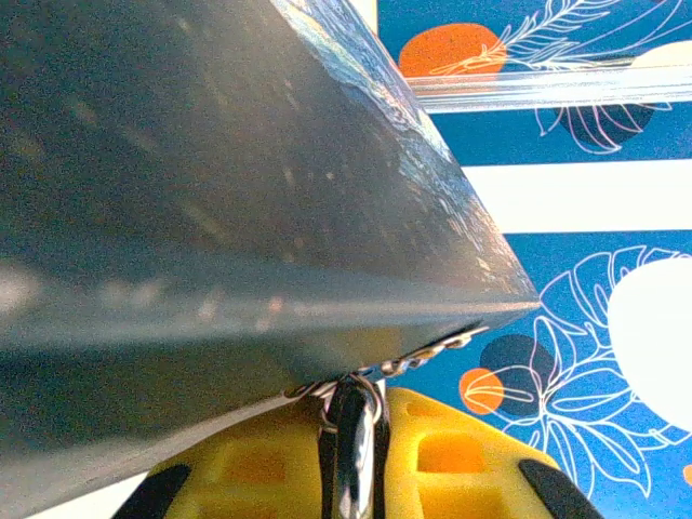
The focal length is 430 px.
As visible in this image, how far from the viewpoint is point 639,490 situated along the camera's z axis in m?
0.545

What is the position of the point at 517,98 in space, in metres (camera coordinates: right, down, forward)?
(0.274, -0.255, 0.680)

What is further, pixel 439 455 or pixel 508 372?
pixel 508 372

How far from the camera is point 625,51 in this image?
620 millimetres

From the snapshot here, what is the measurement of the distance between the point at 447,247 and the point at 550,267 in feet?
1.975

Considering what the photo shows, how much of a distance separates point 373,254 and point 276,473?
3.6 cm

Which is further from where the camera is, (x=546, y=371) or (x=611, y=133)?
(x=611, y=133)

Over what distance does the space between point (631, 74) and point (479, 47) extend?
0.260 meters

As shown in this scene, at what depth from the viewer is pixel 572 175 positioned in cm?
65.7

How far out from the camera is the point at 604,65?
2.130ft

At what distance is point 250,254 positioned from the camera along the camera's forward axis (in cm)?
4.7

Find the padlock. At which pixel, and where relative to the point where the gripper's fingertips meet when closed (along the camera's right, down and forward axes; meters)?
(351,455), offset (-0.001, -0.004, -0.028)

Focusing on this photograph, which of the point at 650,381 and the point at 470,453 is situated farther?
the point at 650,381

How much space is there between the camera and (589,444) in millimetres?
562

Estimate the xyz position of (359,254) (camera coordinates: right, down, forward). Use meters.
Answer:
(0.002, 0.000, 0.063)

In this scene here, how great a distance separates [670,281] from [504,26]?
43.4 centimetres

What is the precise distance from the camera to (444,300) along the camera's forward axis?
0.250 feet

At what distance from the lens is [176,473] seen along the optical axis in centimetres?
6.0
